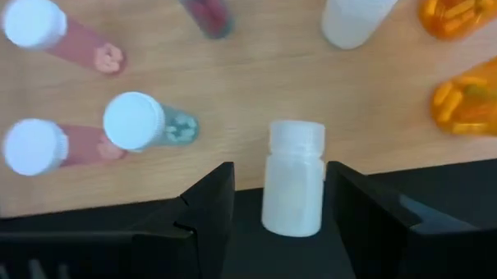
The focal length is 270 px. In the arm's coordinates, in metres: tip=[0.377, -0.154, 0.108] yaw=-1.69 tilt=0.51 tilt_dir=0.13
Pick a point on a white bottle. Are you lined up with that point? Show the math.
White bottle: pixel (293, 177)
Where the gripper would land: (288, 174)
Error right in the picture ≈ 0.002 m
Error up in the picture ≈ -0.002 m
Picture right, in the arm's axes = (cos(yaw), sin(yaw)) = (cos(-1.69), sin(-1.69)) = (-0.119, -0.993)
Picture up, in the arm's axes = (-sin(yaw), cos(yaw)) = (0.993, -0.119)
Move = error right × picture right + error up × picture up = 0.002 × (-0.119, -0.993) + (-0.002) × (0.993, -0.119) = (-0.002, -0.002) m
New position = tip + move = (0.377, -0.154) + (-0.002, -0.002) = (0.375, -0.156) m
Distance to move = √((-0.002)² + (-0.002)²) = 0.003 m
Lined up (within 0.02 m)? 0.003 < 0.02, so yes
